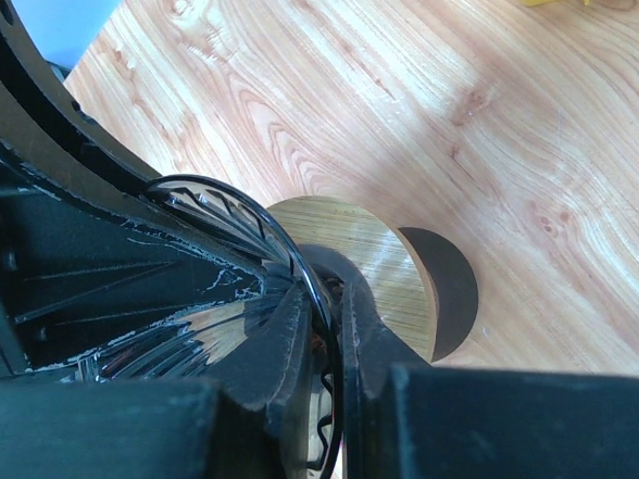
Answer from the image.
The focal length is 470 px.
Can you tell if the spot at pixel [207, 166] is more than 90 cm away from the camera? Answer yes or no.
no
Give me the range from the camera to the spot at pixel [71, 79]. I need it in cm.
48.5
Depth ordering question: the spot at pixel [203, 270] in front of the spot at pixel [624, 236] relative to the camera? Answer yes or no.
yes
